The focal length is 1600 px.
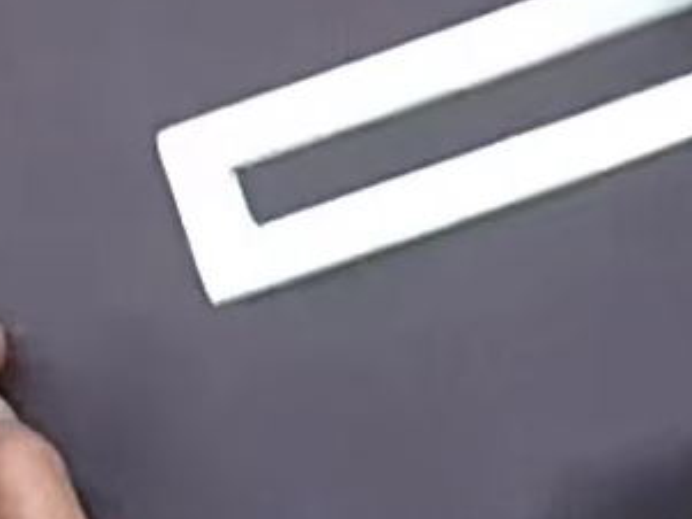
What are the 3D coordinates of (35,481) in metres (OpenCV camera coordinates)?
(-0.064, 0.045, 0.330)

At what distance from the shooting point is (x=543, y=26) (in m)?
0.36

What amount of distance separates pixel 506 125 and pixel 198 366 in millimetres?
88

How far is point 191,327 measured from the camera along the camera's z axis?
0.36 meters

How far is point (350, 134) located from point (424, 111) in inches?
0.69

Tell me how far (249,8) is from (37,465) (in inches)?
4.55

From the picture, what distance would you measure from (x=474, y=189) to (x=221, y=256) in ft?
0.19

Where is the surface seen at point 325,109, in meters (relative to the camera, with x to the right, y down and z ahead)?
(-0.005, -0.034, 0.362)

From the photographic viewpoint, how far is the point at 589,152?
35.8 cm

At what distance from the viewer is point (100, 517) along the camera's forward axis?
0.34 metres

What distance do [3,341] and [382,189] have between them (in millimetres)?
91

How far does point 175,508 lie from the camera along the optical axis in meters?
0.35

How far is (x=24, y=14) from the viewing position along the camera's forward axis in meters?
0.37

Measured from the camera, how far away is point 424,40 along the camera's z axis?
0.36m

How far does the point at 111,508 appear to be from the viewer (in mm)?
346

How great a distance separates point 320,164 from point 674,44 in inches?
3.30

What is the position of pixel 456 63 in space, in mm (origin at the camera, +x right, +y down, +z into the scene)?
(25, -45, 361)

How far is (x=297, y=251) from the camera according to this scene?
14.03 inches
